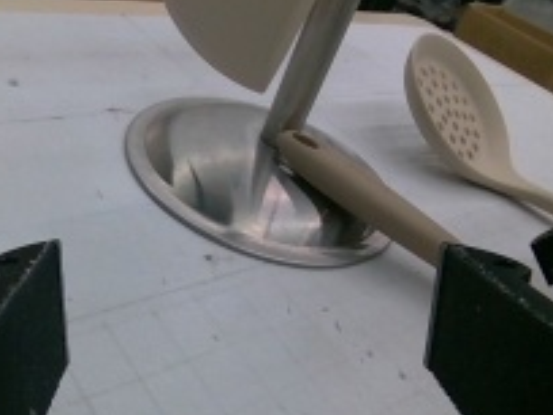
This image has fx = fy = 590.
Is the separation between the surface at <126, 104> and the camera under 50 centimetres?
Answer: Yes.
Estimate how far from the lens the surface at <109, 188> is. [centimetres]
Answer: 26.2 centimetres.
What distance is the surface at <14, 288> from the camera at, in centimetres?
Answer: 8.1 centimetres.
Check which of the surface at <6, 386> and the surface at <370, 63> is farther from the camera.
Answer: The surface at <370, 63>.
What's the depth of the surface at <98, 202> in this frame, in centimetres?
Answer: 25.1 centimetres.
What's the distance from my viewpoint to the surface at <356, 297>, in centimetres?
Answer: 26.2 centimetres.
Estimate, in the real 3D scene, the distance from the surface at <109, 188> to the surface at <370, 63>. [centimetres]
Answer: 32.9 centimetres.
